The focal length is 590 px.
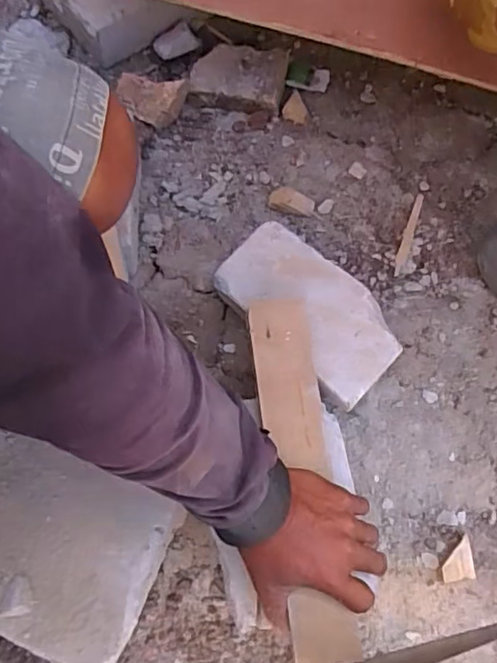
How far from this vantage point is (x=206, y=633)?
599 mm

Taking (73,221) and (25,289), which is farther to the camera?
(73,221)

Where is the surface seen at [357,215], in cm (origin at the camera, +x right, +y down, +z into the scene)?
(13.9, -14.7, 72.5)

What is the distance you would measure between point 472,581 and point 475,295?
31.2cm

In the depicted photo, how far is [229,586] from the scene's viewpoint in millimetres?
525

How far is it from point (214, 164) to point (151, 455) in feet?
1.657

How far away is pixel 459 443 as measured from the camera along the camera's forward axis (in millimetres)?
632

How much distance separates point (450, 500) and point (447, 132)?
0.464m

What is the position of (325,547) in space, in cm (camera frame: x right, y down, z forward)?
(6.1, 16.7, 46.0)

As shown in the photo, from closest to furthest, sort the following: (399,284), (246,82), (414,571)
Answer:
(414,571), (399,284), (246,82)

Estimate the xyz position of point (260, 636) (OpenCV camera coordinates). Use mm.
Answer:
(13, 302, 596)

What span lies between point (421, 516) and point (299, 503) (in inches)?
8.10

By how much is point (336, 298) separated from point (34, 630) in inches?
15.79

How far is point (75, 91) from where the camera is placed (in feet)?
0.923

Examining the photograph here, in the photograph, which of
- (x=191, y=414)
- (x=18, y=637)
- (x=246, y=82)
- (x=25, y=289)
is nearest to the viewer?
(x=25, y=289)

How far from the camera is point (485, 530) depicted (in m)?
0.613

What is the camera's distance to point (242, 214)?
730mm

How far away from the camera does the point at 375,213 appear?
0.724 metres

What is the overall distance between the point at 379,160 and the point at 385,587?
50.3 centimetres

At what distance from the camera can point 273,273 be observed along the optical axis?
603 millimetres

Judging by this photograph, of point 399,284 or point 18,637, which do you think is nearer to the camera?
point 18,637

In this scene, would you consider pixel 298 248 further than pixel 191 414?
Yes

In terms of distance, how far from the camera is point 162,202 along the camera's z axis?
73.1cm
